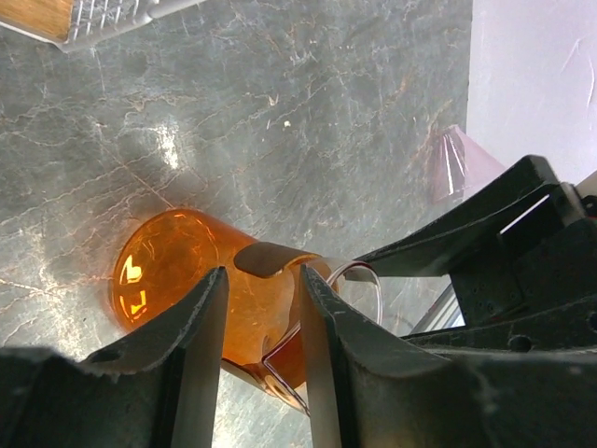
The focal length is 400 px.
Prompt: depth check: the point at (183, 48) beyond the point at (300, 19)? Return a boolean.
Response: false

Prompt: depth check: the point at (45, 211) beyond the point at (294, 148)? Return a boolean.
Response: false

Prompt: depth check: the point at (285, 343) beyond the point at (567, 61)? Return a boolean.
Response: false

